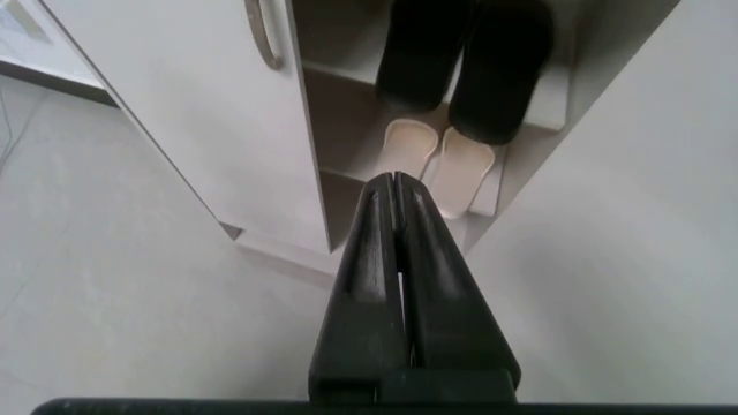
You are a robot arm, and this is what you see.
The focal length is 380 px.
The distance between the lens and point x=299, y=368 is 79 centimeters.
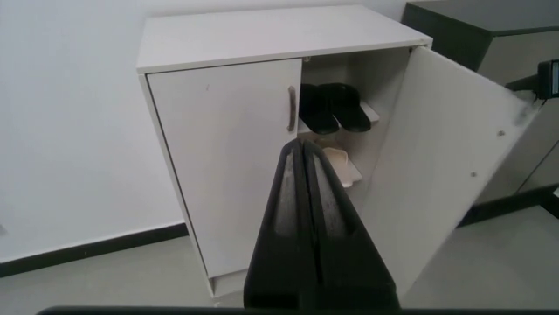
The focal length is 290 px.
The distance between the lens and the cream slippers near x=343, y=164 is 80 centimeters.
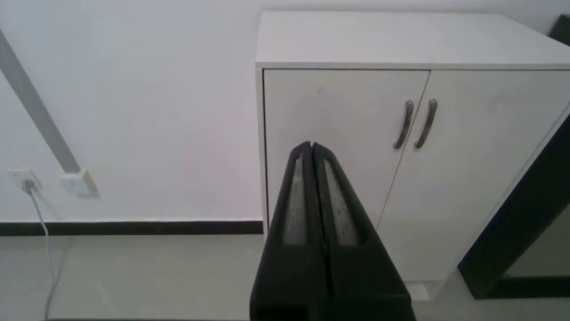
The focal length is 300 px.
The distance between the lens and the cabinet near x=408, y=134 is 48 centimeters.
